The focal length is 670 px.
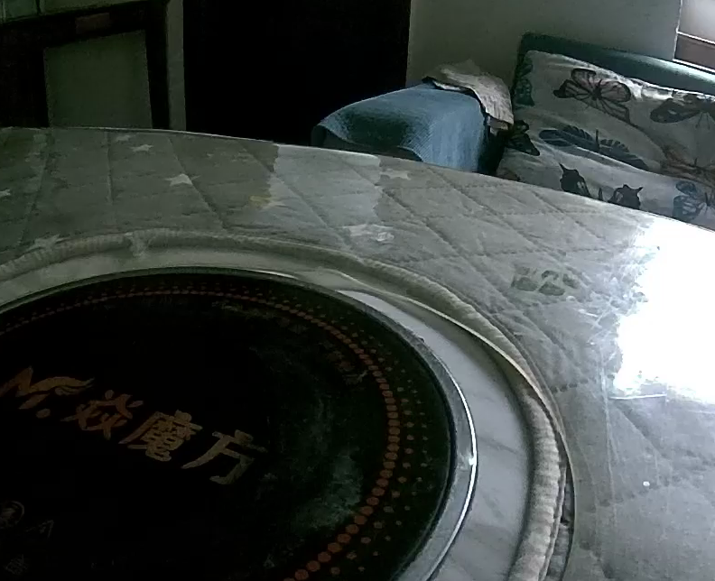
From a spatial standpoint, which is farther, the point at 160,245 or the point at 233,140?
the point at 233,140

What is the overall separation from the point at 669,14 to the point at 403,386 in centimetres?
175.1

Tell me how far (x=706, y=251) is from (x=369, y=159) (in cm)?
24.6

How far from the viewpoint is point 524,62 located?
1.637 metres

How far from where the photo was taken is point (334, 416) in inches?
8.52

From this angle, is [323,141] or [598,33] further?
[598,33]

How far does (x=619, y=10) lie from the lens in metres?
1.610

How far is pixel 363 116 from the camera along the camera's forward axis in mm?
1231

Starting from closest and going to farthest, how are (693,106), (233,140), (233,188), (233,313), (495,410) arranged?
(495,410)
(233,313)
(233,188)
(233,140)
(693,106)

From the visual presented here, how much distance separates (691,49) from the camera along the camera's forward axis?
69.08 inches

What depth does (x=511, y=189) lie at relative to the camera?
44.8cm

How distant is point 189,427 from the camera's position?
0.209m

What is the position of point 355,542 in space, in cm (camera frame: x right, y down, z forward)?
(-0.1, 6.6, 16.7)

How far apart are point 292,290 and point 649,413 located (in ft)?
0.519

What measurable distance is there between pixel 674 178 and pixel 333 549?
4.911ft

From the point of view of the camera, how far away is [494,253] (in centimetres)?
34.0

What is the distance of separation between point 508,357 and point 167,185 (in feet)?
0.912

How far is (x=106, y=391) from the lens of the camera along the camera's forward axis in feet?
0.740

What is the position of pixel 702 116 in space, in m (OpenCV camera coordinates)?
(0.799, -0.452, 1.407)

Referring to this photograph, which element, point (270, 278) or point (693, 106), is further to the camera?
point (693, 106)

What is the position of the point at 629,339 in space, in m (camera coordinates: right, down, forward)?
(0.115, 0.017, 0.269)

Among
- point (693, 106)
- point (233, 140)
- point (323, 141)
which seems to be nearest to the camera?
point (233, 140)

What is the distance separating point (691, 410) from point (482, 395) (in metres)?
0.081
